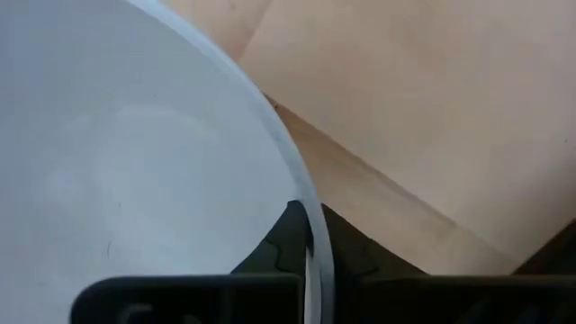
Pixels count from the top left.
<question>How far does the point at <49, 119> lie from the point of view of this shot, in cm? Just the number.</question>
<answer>11.7</answer>
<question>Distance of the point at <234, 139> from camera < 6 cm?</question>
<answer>No</answer>
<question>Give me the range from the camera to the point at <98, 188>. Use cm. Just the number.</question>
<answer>12.8</answer>
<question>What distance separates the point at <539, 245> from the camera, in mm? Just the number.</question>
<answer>140</answer>
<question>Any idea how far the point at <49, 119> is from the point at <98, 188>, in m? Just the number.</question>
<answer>0.034</answer>
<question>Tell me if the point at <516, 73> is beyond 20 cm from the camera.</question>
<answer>No</answer>
